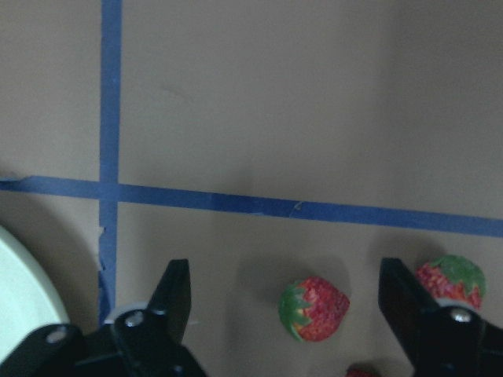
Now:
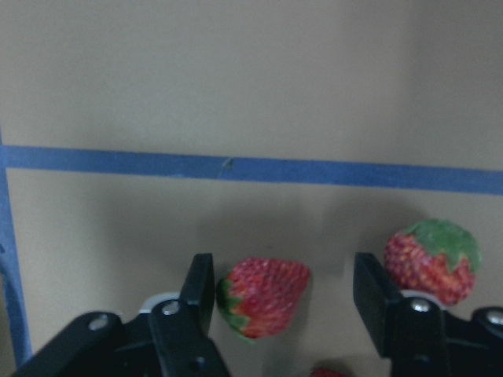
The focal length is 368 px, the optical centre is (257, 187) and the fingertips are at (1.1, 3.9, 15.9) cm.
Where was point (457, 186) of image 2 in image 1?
[468, 230]
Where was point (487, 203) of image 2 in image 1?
[489, 243]
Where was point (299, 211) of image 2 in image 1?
[350, 243]
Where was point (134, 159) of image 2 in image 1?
[224, 199]
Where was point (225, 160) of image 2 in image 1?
[296, 203]
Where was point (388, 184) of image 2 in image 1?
[418, 226]
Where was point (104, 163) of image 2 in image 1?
[199, 202]
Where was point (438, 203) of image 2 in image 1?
[454, 242]
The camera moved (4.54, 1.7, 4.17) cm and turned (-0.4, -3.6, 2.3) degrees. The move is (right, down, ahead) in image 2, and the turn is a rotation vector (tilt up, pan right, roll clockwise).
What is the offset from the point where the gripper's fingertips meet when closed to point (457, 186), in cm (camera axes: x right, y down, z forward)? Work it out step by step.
In image 1: (468, 230)
Lens distortion: small
Corrected for the turn = (468, 230) rotated by (0.4, 3.6, -2.3) degrees = (501, 220)
Parallax in x = 501 − 457 = 44 px
Pixels from centre = 501 − 257 = 244 px
Depth = (focal length × move right − pixels from centre × move ahead) / parallax = (368 × 4.54 − 244 × 4.17) / 44 = (1670.72 − 1017.48) / 44 = 653.24 / 44 = 14.8 cm
Right of the camera = (x − centre x) × depth / focal length = (457 − 257) × 14.8 / 368 = 8.0 cm
Down from the camera = (y − centre y) × depth / focal length = (186 − 187) × 14.8 / 368 = 0.0 cm
From the fingertips = (right, down, depth) − fingertips = (8.0, 0.0, 14.8) − (1.1, 3.9, 15.9) = (6.9, -3.9, -1.1) cm
Would the fingertips close on that exact spot? no
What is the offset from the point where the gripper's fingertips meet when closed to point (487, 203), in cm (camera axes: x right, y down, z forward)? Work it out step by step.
In image 1: (489, 243)
Lens distortion: small
Corrected for the turn = (489, 243) rotated by (0.4, 3.6, -2.3) degrees = (525, 233)
Parallax in x = 525 − 487 = 38 px
Pixels from centre = 525 − 257 = 268 px
Depth = (focal length × move right − pixels from centre × move ahead) / parallax = (368 × 4.54 − 268 × 4.17) / 38 = (1670.72 − 1117.56) / 38 = 553.16 / 38 = 14.6 cm
Right of the camera = (x − centre x) × depth / focal length = (487 − 257) × 14.6 / 368 = 9.1 cm
Down from the camera = (y − centre y) × depth / focal length = (203 − 187) × 14.6 / 368 = 0.6 cm
From the fingertips = (right, down, depth) − fingertips = (9.1, 0.6, 14.6) − (1.1, 3.9, 15.9) = (8.0, -3.3, -1.3) cm
Would the fingertips close on that exact spot? no
